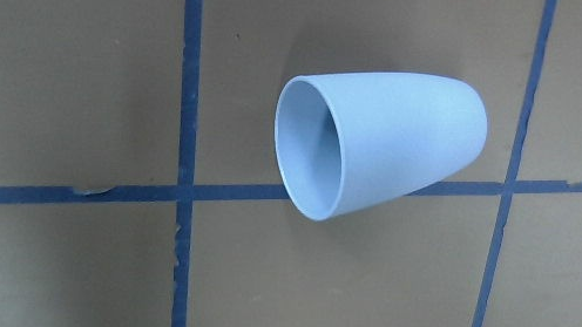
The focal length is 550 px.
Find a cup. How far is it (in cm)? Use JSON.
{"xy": [363, 137], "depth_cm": 27.1}
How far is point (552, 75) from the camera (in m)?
0.38
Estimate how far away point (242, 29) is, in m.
0.31
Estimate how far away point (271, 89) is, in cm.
32.5
